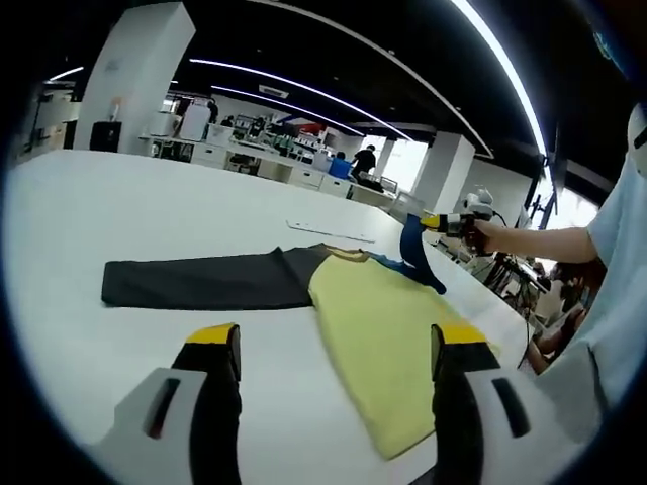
Along the camera's viewing axis, the spot at pixel <259, 212> is 568 millimetres out.
Looking through the camera, the spot at pixel <289, 189> is about 986 millimetres away.
The camera is separated from the spot at pixel <283, 361> by 196 millimetres.
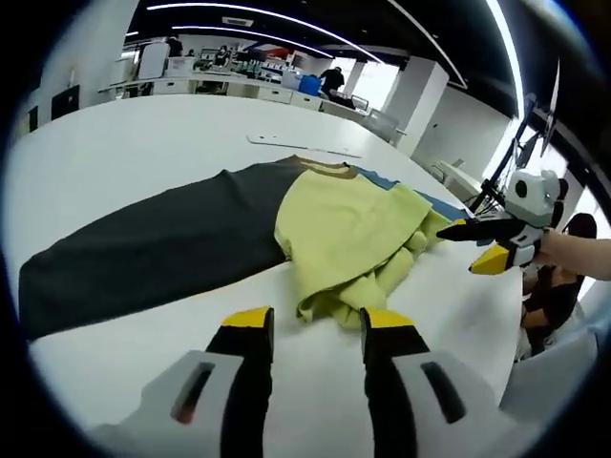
Along the camera's viewing axis, the garment located at <344, 229> is 219 millimetres out.
Looking through the camera, the brown collar located at <325, 169> is about 338 millimetres away.
The camera is separated from the spot at pixel <170, 353> by 79 millimetres.
